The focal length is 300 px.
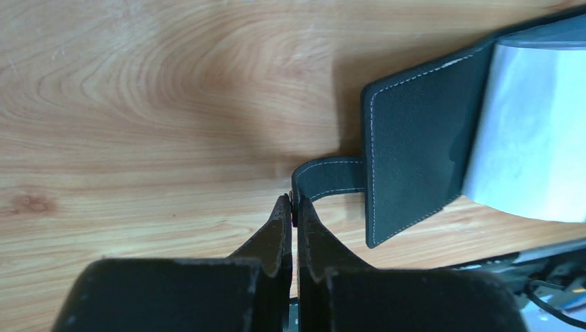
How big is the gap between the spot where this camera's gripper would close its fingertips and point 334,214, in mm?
42

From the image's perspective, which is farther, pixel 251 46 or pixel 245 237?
pixel 245 237

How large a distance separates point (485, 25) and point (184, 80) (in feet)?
0.441

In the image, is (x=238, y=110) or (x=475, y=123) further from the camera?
(x=475, y=123)

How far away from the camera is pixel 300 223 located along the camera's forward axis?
0.361ft

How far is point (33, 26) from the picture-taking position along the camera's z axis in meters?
0.095

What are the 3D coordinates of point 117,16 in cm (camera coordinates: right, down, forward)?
(-6.0, -5.1, 9.9)

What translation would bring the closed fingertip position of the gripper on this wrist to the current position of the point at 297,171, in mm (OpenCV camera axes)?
(1, -16, 1)

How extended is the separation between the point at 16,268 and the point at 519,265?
15.78 inches

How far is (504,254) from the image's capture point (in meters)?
0.274

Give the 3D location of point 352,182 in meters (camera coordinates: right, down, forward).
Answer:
(0.029, 0.008, 0.164)

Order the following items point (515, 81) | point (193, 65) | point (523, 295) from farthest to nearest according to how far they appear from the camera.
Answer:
point (523, 295) > point (515, 81) > point (193, 65)

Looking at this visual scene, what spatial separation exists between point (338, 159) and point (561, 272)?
328 millimetres

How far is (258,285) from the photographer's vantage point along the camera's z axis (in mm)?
33

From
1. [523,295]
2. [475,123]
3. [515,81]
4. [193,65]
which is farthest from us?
[523,295]

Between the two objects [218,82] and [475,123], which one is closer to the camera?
[218,82]

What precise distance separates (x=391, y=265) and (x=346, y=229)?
0.068 meters

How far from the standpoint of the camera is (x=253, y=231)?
0.569 ft

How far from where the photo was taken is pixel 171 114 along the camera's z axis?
0.122 meters

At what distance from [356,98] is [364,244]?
112 mm

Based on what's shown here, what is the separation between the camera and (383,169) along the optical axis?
0.143 m

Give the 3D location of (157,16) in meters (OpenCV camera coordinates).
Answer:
(-0.048, -0.052, 0.101)

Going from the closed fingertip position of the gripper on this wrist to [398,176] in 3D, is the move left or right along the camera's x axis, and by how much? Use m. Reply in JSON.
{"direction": "right", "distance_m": 0.052}

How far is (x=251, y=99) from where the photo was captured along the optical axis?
128 mm

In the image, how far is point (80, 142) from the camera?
0.119 metres

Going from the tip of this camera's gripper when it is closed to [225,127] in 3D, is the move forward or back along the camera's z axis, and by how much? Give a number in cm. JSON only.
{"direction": "back", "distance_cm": 1.8}

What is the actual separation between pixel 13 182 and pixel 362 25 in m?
0.157
